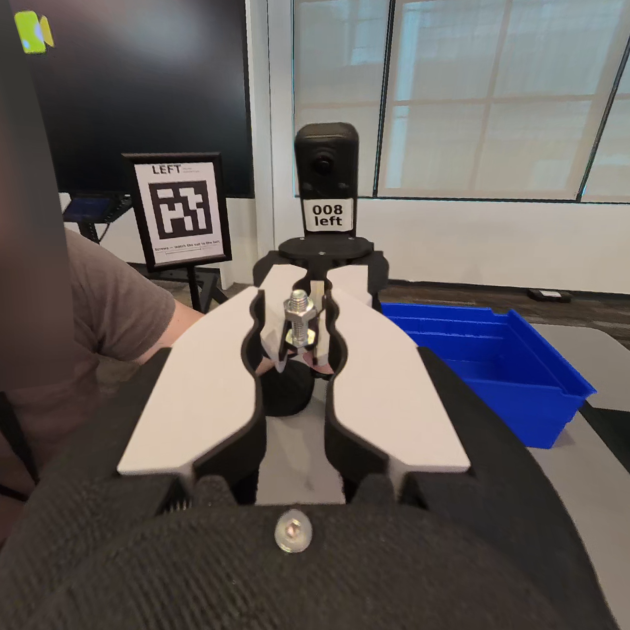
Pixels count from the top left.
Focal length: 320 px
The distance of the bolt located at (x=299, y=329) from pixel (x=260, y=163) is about 2.65 m.
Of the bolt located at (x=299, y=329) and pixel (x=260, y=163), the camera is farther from pixel (x=260, y=163).
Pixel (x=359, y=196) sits 2.79 m from the camera.
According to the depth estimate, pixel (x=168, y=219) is 0.86 m from the camera.
